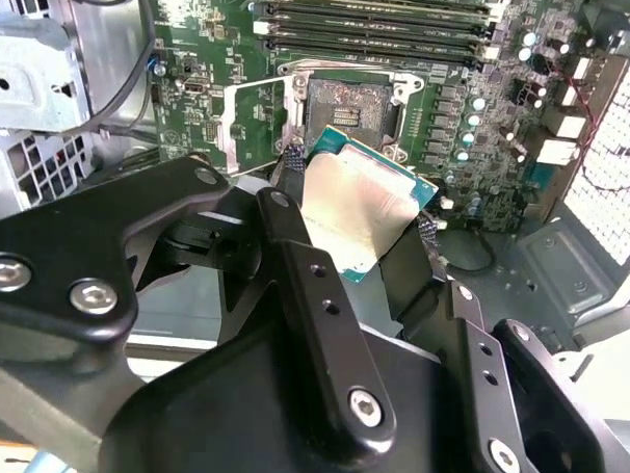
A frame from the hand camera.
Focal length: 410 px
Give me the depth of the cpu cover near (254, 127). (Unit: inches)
12.3

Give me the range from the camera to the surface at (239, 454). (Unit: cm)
5.5

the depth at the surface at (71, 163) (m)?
0.316

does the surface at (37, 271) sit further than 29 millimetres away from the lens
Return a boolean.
True

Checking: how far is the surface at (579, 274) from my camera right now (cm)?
25.3

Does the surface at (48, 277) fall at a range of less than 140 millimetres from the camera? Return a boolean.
True

